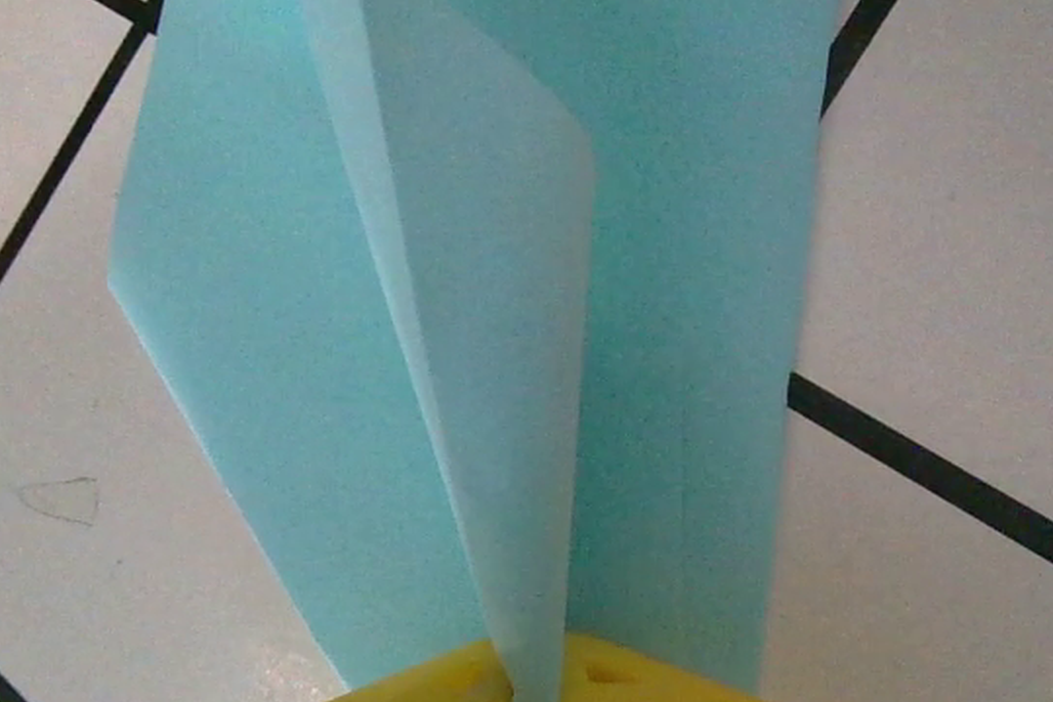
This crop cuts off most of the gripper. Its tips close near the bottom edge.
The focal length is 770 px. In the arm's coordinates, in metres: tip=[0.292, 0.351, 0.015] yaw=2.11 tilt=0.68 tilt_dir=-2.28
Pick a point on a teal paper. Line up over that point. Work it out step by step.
Teal paper: at (676, 32)
Spot straight below the gripper: (537, 671)
Offset right in the image ≈ 0.022 m
Offset up in the image ≈ 0.080 m
Image right, in the arm's axes = (cos(yaw), sin(yaw)) = (cos(2.11), sin(2.11)) = (-0.513, 0.858)
Image up, in the arm's axes = (-sin(yaw), cos(yaw)) = (-0.858, -0.513)
Move = offset right * image right + offset up * image up = 0.022 * (-0.513, 0.858) + 0.080 * (-0.858, -0.513) = (-0.080, -0.022) m
Goal = tip + move = (0.292, 0.351) + (-0.080, -0.022) = (0.212, 0.329) m
Distance to move = sqrt((-0.080)^2 + (-0.022)^2) = 0.083 m
Already lined up (within 0.02 m)? 0.083 >= 0.02, so no
